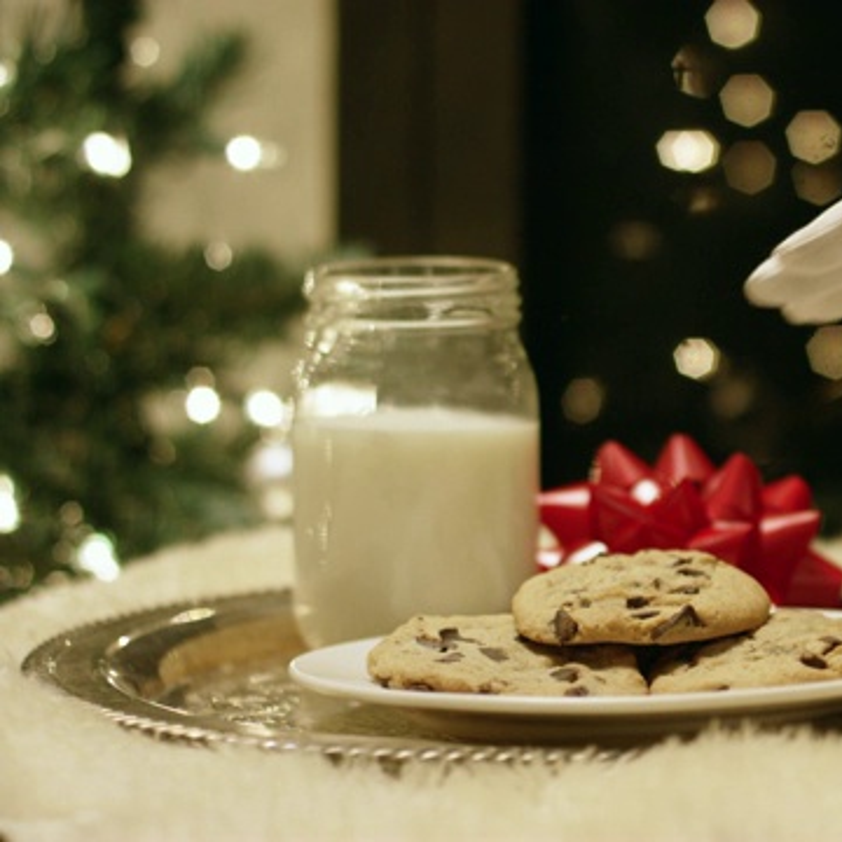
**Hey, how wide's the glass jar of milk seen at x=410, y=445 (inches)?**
3.3 in

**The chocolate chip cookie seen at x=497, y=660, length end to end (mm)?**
78 mm

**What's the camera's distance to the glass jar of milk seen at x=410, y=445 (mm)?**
858 mm

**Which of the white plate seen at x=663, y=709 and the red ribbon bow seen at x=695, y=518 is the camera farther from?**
the red ribbon bow

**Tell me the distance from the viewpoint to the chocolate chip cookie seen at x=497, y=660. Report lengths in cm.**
72.8 cm

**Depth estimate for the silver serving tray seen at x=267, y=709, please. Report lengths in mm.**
777 mm

